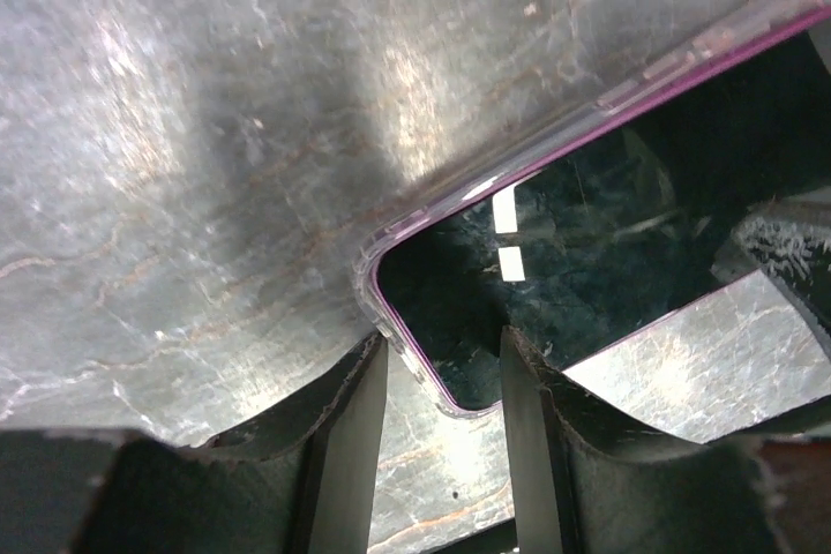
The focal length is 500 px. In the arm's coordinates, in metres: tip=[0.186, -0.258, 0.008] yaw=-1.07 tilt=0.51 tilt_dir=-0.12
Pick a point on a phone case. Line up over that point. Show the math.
Phone case: pixel (762, 23)
Going straight down, the gripper lands at: (441, 337)
Error right in the image ≈ 0.097 m
Error up in the image ≈ 0.085 m
Image right, in the arm's axes = (cos(yaw), sin(yaw)) = (cos(-1.07), sin(-1.07)) = (0.480, -0.877)
Image up, in the arm's axes = (-sin(yaw), cos(yaw)) = (0.877, 0.480)
Move = error right × image right + error up × image up = 0.097 × (0.480, -0.877) + 0.085 × (0.877, 0.480) = (0.121, -0.044) m
Target = tip + move = (0.186, -0.258) + (0.121, -0.044) = (0.307, -0.302) m
Length of the move = √(0.121² + (-0.044)²) = 0.129 m
Already lined up (within 0.02 m)? 0.129 ≥ 0.02, so no
